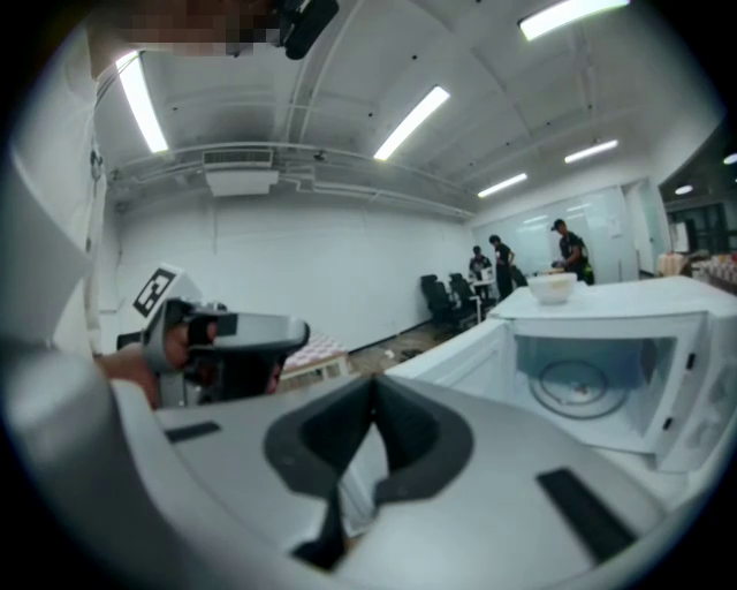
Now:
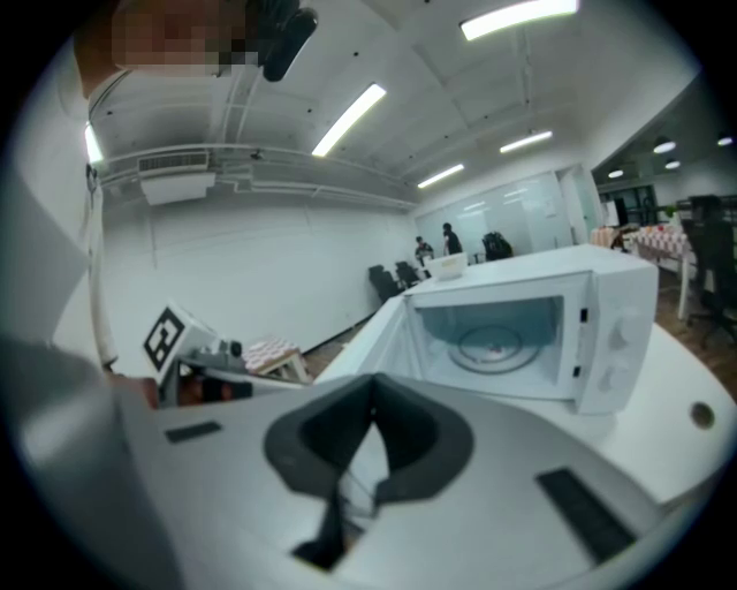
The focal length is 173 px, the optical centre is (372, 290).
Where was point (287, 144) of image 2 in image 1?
[348, 147]
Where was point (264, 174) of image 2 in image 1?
[325, 175]
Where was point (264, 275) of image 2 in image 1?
[318, 273]
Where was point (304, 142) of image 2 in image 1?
[365, 145]
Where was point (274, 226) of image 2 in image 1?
[332, 226]
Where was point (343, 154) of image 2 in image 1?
[403, 159]
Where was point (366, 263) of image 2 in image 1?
[419, 271]
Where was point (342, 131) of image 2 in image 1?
[405, 135]
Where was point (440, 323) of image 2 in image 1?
[524, 352]
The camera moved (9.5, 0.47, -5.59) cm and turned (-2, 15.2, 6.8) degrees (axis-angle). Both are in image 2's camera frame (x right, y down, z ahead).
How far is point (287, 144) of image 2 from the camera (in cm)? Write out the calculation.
Same point in image 1: (348, 147)
Lens distortion: too large to triangulate
Depth by eye ≈ 239.2 cm
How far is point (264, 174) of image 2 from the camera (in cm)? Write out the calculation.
Same point in image 1: (325, 175)
Lens distortion: too large to triangulate
Depth by eye ≈ 236.4 cm
